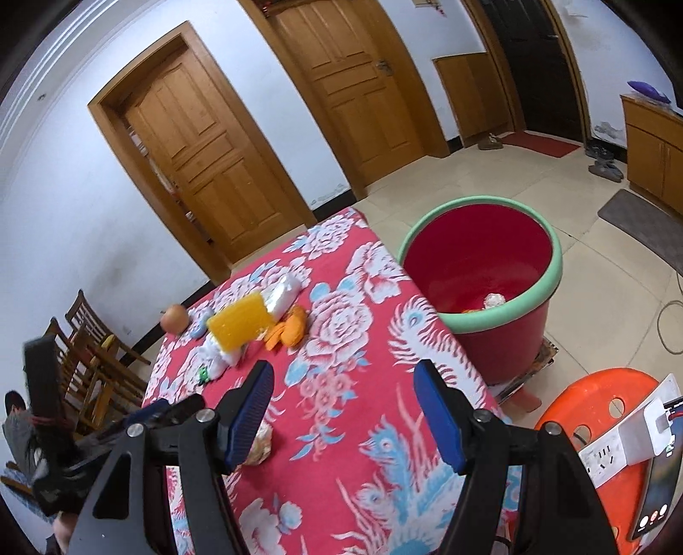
Q1. Depth comparison between the spot at pixel (374, 462) and the spot at pixel (550, 350): which is farther?
A: the spot at pixel (550, 350) B: the spot at pixel (374, 462)
A1. A: the spot at pixel (550, 350)

Q2. Could you estimate how far the spot at pixel (474, 371) is from the camera?
A: 0.192 m B: 0.411 m
A2. A: 0.192 m

Q3. I want the one farther from the camera, the spot at pixel (390, 333) or the spot at pixel (437, 258).
A: the spot at pixel (390, 333) B: the spot at pixel (437, 258)
A3. B: the spot at pixel (437, 258)

Q4. Q: distance between the spot at pixel (474, 371) and the spot at pixel (374, 462)?
A: 0.110 m B: 0.055 m
A4. A: 0.110 m

